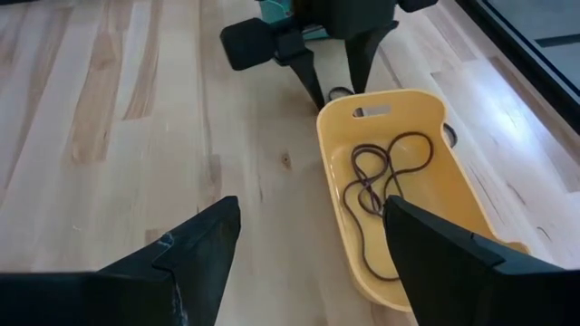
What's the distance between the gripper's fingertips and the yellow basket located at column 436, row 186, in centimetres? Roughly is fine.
The straight-line distance between the gripper tips and the yellow basket is 17 cm.
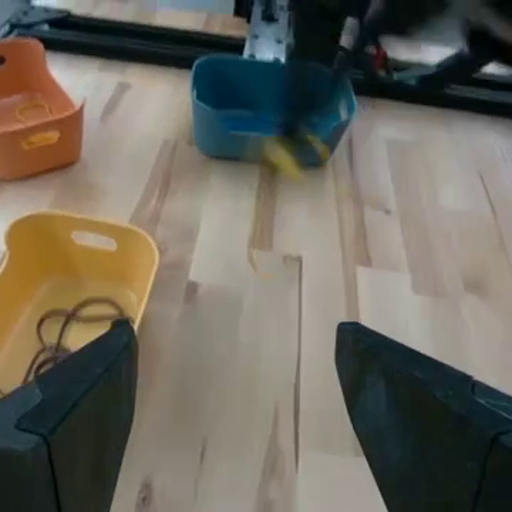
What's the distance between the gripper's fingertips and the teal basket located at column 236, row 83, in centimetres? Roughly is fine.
The straight-line distance between the gripper tips and the teal basket located at column 236, row 83 is 42 cm.
